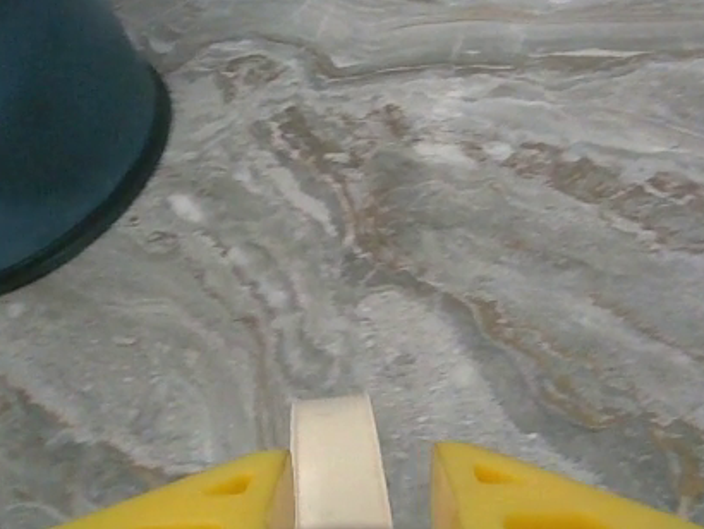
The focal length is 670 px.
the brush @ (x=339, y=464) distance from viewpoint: 15.8 centimeters
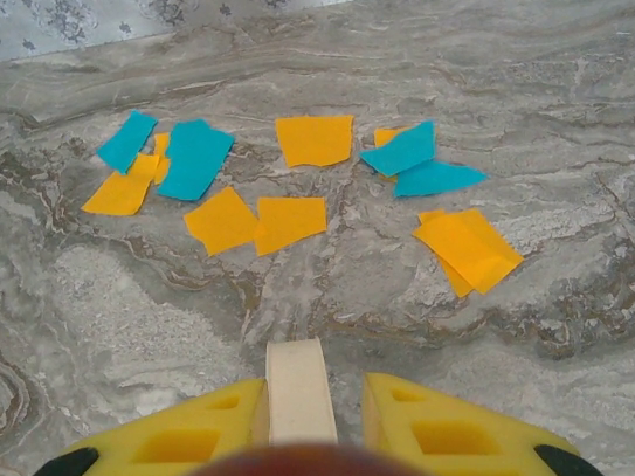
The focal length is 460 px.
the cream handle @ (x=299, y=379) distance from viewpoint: 10.8 centimeters
